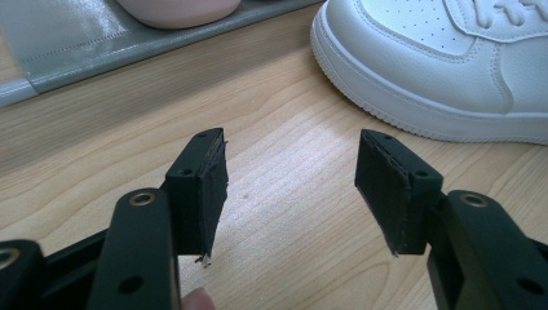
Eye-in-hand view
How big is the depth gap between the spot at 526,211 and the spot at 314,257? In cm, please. 3.7 centimetres
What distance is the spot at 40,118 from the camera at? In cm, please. 16.2 centimetres
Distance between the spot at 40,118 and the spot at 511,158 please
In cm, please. 31.5 centimetres
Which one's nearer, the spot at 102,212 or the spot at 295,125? the spot at 102,212
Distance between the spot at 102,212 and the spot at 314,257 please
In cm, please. 11.2 centimetres
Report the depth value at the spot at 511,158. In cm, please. 20.6 centimetres
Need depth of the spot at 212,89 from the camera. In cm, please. 19.3 centimetres
